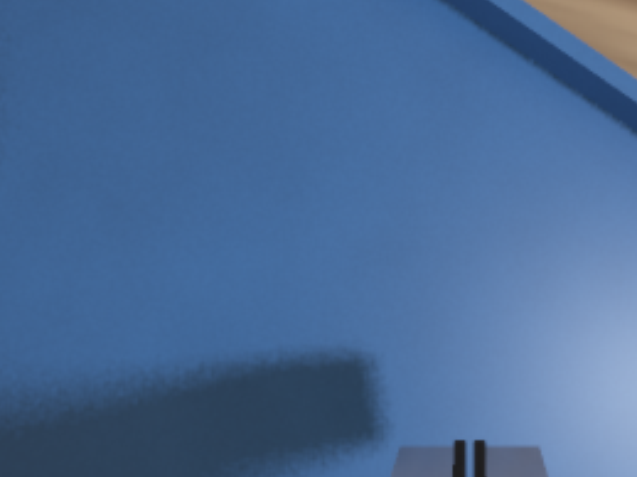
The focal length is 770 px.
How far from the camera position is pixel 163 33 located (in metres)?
0.130

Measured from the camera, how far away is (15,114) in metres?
0.130

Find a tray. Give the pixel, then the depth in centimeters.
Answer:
(288,249), 12.8 centimeters

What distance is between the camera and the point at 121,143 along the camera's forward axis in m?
0.130

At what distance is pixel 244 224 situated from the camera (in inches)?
5.07
